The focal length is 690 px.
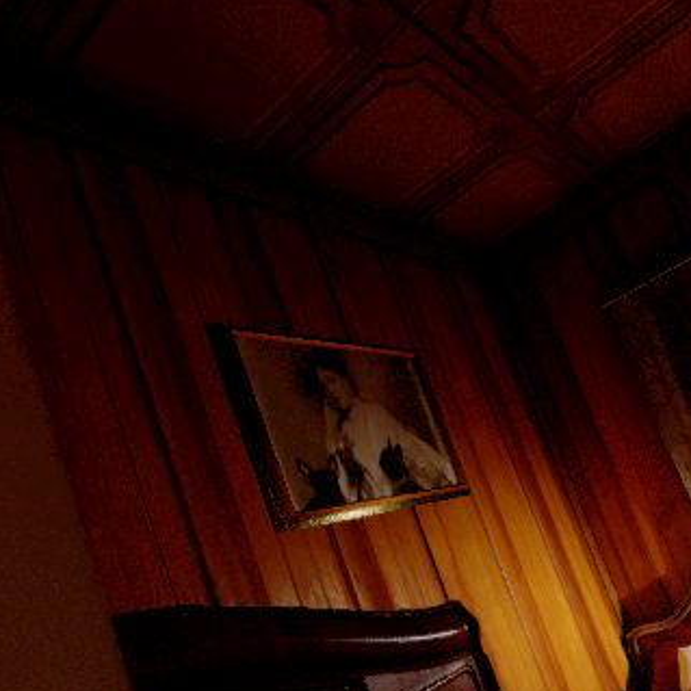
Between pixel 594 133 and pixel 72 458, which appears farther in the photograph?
pixel 594 133

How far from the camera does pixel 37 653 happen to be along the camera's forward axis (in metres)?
0.67

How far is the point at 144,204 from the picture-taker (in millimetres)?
2196

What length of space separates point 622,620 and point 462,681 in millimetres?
2252

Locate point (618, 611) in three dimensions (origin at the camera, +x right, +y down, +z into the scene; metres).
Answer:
(1.37, 1.33, 3.15)

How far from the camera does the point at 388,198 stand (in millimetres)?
3067

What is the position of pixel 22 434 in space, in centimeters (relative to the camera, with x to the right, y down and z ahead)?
(-34, 10, 79)

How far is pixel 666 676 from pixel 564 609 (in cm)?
54

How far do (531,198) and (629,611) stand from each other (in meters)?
2.12

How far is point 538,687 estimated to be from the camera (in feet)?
7.77

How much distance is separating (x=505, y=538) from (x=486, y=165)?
1572 mm

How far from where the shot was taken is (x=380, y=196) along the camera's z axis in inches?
119

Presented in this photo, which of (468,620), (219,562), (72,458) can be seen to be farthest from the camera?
(219,562)

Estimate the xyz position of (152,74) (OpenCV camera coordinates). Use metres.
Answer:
(-0.50, -0.70, 2.16)

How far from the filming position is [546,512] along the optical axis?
3096 millimetres

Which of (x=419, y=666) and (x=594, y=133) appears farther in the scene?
(x=594, y=133)

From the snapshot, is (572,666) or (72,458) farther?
(572,666)

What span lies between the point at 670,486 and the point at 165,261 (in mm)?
2462

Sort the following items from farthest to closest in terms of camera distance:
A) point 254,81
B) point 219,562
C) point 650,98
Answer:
point 650,98 → point 254,81 → point 219,562

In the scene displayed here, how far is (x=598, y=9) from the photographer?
2.43 meters

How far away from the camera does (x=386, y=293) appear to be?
9.77 ft

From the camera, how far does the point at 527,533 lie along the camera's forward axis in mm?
2867

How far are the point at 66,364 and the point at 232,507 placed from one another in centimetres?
51
